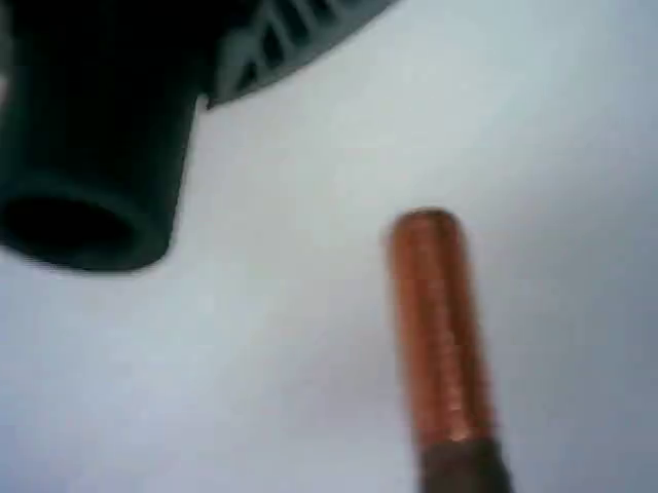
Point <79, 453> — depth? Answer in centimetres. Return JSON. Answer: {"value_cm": 19.8}
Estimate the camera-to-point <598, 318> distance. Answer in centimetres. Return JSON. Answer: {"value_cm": 20.2}
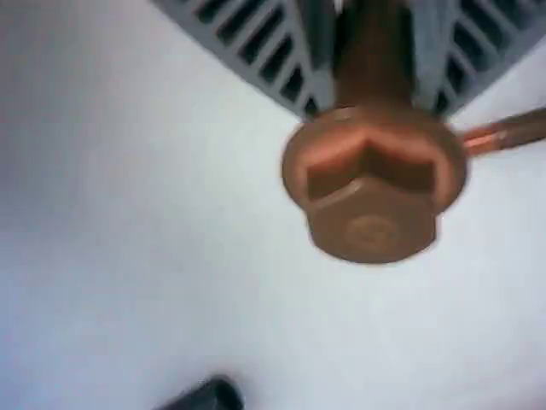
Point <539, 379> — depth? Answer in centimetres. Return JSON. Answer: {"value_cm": 22.9}
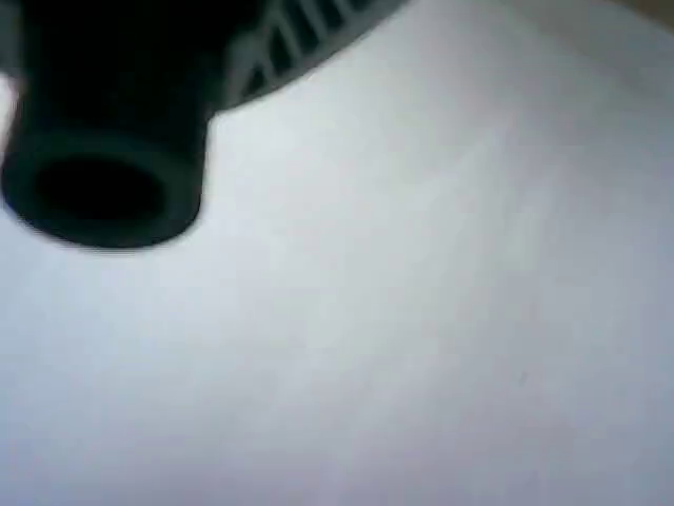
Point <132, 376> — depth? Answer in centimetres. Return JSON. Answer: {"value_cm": 22.8}
